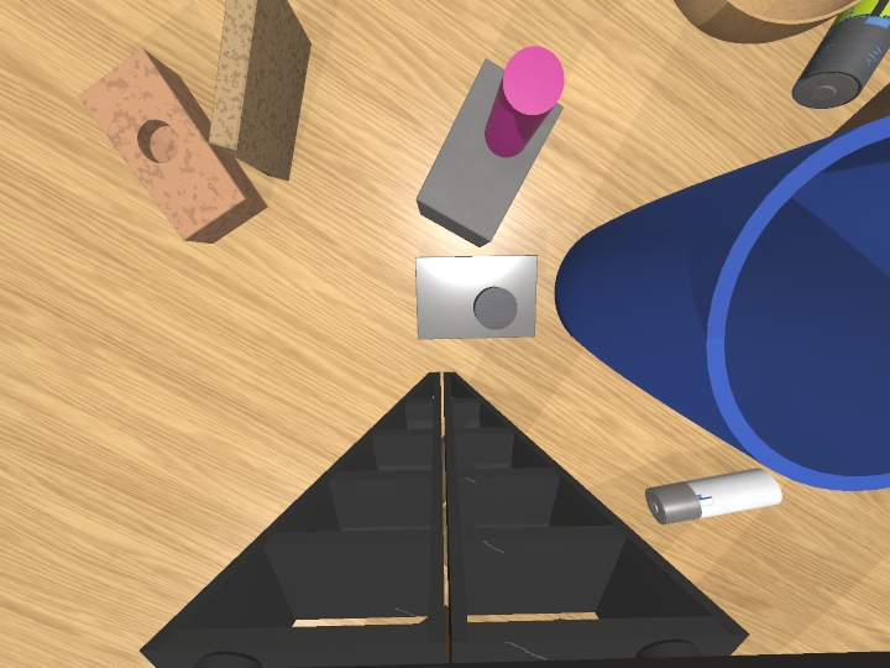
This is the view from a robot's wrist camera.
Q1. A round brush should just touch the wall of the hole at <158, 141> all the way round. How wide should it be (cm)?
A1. 1.9

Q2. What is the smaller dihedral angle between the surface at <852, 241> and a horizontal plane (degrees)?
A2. 89

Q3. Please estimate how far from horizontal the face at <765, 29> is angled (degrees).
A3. 87

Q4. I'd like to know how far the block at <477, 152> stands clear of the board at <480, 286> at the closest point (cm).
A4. 0.5

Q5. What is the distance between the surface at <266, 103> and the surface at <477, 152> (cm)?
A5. 9.4

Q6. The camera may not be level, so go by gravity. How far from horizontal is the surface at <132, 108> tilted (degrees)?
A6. 0

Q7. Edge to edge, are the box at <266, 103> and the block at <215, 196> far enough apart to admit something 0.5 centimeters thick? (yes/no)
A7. Yes

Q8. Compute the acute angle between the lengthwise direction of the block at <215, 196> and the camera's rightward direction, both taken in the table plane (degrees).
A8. 59

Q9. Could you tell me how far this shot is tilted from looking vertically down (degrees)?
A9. 11

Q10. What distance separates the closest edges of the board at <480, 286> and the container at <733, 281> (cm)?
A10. 1.2

